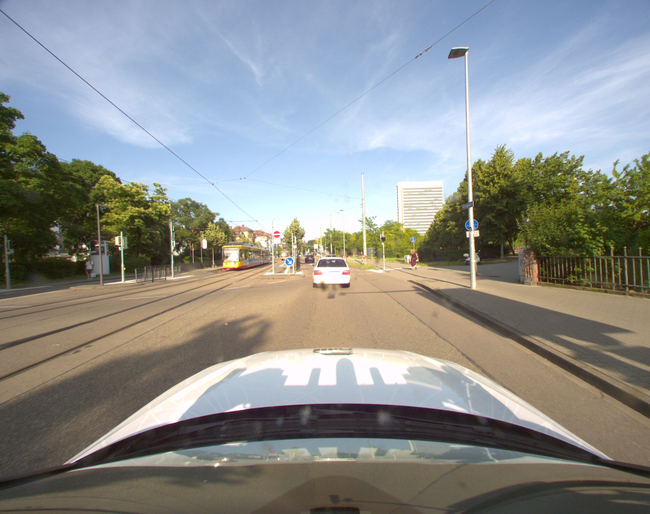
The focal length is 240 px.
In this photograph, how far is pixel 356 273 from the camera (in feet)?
62.0

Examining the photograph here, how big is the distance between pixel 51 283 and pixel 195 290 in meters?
16.6

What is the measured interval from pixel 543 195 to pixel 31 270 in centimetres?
5446

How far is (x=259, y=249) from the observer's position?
133ft

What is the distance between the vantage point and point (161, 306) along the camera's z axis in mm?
7815

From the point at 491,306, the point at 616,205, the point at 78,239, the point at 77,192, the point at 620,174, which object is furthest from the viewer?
the point at 78,239

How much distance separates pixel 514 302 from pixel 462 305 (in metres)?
1.24

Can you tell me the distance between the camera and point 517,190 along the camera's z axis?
25003 mm

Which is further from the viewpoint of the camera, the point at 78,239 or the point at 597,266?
the point at 78,239

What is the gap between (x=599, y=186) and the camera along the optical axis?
2711 centimetres

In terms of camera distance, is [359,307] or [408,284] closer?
[359,307]

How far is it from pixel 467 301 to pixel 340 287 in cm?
551

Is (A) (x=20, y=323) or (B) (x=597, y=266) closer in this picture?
(A) (x=20, y=323)

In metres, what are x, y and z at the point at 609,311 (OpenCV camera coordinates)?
(5.69, 1.12, 4.94)

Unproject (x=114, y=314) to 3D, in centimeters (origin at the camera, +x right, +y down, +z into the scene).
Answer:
(-610, 164, 690)

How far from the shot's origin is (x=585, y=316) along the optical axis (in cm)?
473

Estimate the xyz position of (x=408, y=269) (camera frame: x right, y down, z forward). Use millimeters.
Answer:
(6391, 1099, 19625)

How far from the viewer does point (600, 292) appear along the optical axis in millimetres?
6606

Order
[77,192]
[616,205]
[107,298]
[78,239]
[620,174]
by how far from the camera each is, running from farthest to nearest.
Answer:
[78,239] > [616,205] > [620,174] > [77,192] > [107,298]

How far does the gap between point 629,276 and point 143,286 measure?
837 inches

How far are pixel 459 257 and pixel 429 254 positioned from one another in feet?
11.0

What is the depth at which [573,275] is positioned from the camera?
7.48 metres

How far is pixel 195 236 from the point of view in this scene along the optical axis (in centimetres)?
5080
